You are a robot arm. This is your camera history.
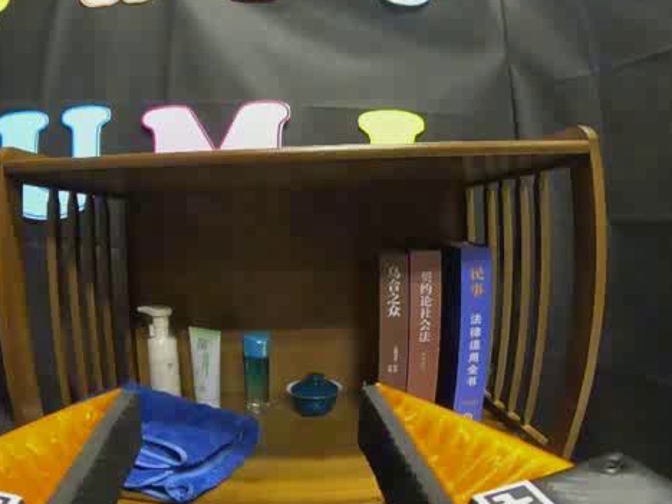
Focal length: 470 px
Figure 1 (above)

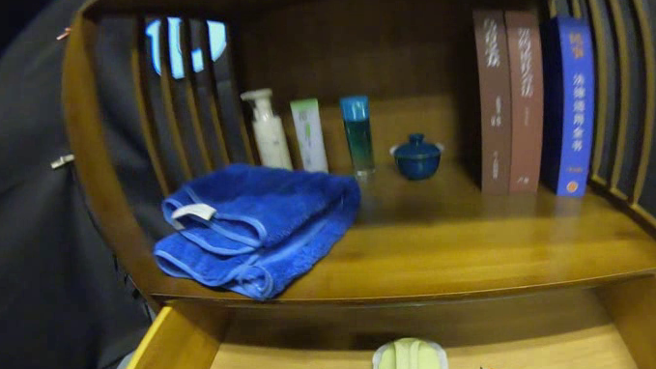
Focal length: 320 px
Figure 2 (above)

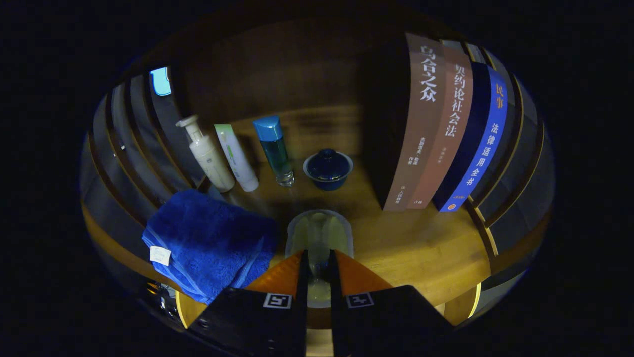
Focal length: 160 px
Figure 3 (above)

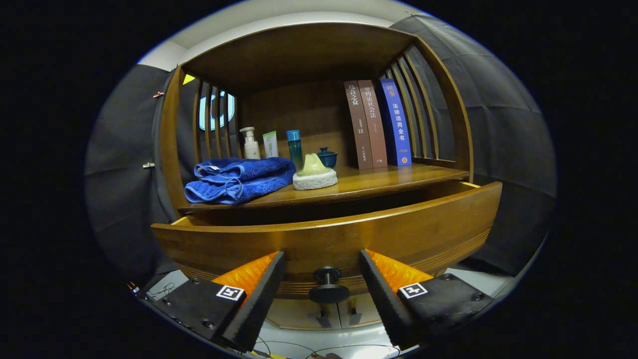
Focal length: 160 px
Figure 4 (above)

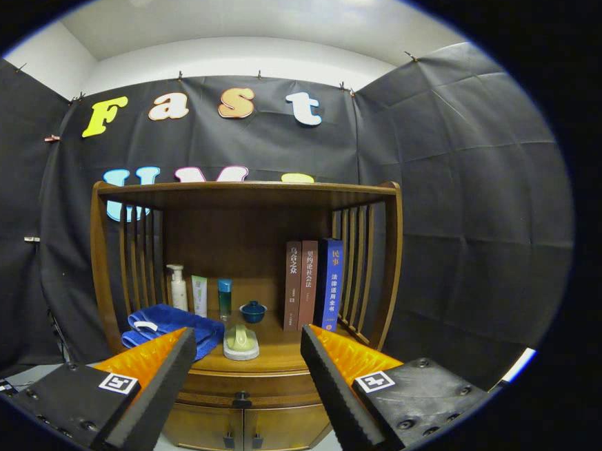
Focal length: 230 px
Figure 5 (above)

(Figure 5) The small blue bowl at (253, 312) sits fifty-five centimetres from the camera.
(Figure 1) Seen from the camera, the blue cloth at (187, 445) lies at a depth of forty-three centimetres.
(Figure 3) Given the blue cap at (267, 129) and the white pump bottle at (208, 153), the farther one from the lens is the white pump bottle.
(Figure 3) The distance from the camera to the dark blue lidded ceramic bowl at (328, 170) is twenty-four centimetres.
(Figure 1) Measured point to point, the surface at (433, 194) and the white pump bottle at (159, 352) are forty-nine centimetres apart.
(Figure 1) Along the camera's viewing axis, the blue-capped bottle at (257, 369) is sixty-four centimetres out.
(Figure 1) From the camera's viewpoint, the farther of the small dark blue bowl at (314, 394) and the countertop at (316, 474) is the small dark blue bowl.
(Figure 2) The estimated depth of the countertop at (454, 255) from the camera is twenty-five centimetres.
